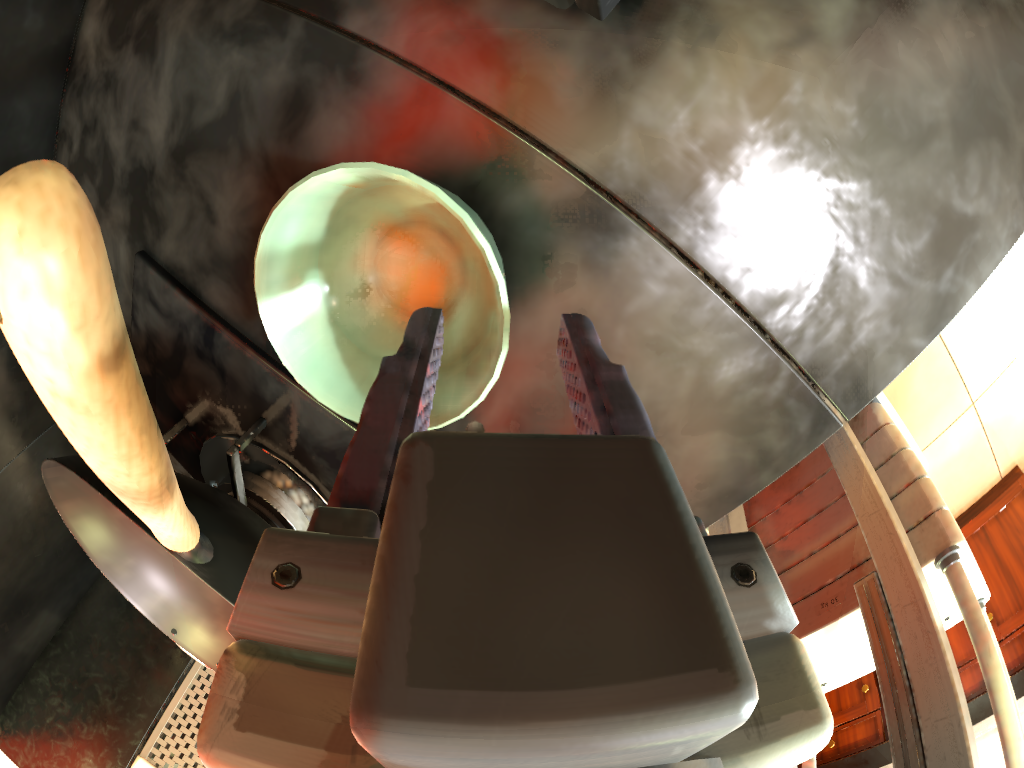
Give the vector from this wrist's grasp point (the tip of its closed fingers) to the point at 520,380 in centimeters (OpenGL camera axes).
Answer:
(0.9, -1.8, -7.7)

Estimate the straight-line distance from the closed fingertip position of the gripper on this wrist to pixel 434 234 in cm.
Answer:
7.3

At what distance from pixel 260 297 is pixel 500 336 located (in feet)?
0.370

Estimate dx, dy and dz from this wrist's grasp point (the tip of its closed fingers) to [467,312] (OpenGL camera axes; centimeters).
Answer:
(-1.7, 1.5, -4.9)

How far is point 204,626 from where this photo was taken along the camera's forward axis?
347 mm

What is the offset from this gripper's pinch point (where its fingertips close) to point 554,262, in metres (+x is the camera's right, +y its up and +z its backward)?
(0.024, 0.037, -0.039)

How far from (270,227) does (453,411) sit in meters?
0.111

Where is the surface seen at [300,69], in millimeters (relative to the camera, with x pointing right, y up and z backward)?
(-108, 161, -175)

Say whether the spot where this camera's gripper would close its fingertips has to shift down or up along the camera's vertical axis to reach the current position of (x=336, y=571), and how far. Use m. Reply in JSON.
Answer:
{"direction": "down", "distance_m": 0.046}

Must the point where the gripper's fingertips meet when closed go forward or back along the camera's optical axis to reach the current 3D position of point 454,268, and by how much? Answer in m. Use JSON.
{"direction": "forward", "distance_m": 0.047}

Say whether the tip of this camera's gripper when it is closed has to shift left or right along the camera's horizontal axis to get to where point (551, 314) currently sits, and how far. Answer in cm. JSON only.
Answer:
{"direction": "right", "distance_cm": 2.3}

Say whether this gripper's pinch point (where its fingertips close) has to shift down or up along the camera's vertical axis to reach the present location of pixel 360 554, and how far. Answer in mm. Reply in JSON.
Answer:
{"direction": "down", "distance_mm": 44}

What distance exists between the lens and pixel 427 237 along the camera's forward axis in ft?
0.684

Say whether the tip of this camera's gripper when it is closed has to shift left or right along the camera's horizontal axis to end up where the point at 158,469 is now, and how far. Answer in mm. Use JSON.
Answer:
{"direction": "left", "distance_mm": 80}

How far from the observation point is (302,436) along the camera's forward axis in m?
0.295

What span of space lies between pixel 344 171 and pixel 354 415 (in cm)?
11.1

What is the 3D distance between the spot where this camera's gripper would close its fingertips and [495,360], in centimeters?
1.2

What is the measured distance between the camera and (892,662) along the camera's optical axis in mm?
344

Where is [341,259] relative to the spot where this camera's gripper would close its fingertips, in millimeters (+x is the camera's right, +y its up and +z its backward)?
(-82, 43, -43)

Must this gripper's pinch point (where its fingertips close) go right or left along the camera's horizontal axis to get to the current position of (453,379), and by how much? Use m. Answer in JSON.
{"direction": "left", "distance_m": 0.023}
